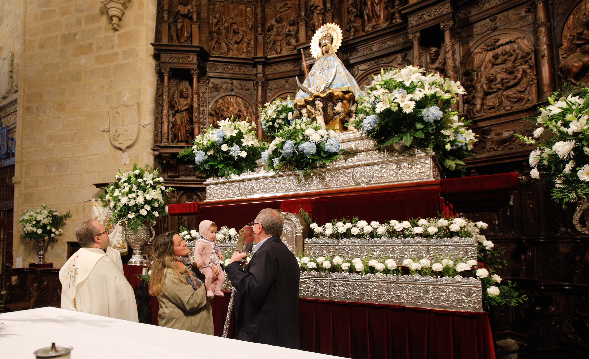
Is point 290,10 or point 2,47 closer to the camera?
point 290,10

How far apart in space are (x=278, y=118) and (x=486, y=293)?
4.16 meters

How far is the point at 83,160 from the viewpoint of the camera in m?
10.1

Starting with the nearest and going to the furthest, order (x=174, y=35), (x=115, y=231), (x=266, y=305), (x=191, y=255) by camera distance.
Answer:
1. (x=266, y=305)
2. (x=191, y=255)
3. (x=115, y=231)
4. (x=174, y=35)

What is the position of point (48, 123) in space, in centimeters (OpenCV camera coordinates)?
(-678, -156, 1066)

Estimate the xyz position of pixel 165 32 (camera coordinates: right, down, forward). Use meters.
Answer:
(-3.22, -3.67, 9.65)

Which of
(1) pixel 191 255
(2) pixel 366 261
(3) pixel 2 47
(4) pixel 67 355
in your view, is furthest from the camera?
(3) pixel 2 47

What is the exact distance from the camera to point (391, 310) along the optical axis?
345 centimetres

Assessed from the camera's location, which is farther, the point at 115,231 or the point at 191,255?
the point at 115,231

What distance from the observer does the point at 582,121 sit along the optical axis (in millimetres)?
3232

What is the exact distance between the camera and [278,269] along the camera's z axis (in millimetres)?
3037

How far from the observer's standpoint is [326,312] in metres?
3.76

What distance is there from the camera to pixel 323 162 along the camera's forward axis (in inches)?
187

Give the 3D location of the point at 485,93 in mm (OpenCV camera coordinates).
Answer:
(3389, -1523, 6867)

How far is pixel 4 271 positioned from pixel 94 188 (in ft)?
9.17

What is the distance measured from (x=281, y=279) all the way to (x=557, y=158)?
2.69 metres

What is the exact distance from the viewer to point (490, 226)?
6348 mm

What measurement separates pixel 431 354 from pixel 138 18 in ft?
33.6

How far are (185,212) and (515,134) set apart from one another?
458 cm

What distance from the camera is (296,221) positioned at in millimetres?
4250

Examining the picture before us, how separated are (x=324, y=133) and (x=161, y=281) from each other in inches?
101

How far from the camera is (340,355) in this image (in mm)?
3621

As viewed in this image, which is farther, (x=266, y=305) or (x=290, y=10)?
(x=290, y=10)
